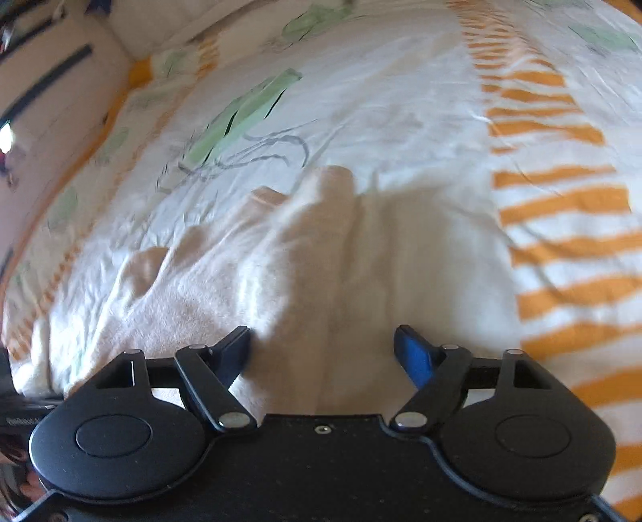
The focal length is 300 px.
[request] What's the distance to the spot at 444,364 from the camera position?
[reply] approx. 8.1 centimetres
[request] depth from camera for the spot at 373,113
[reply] approx. 26.7 centimetres
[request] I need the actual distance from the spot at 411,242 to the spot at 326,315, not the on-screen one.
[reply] approx. 6.8 centimetres
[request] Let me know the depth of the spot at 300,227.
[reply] approx. 16.6 centimetres
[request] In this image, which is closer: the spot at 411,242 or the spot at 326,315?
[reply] the spot at 326,315
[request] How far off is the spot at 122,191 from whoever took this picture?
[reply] approx. 54.5 centimetres
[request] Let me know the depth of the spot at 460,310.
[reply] approx. 13.5 centimetres
